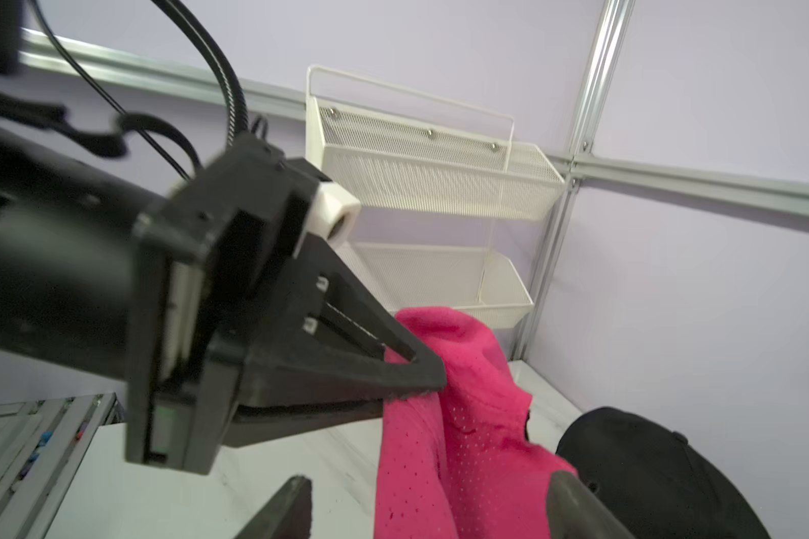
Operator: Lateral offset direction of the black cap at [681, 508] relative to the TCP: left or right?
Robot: Right
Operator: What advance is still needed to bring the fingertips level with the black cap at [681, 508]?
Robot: 154 millimeters
